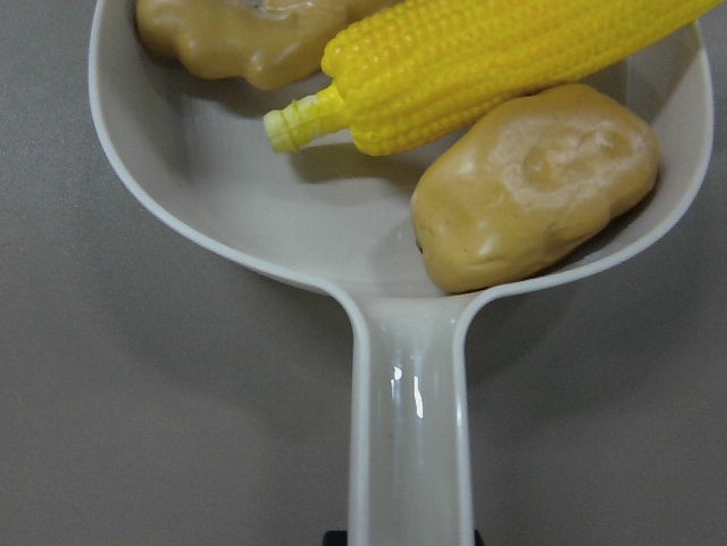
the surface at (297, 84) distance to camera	227 mm
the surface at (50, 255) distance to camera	210 mm
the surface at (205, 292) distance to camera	210 mm
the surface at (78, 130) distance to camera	222 mm
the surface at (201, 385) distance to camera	202 mm
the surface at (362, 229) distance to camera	216 mm
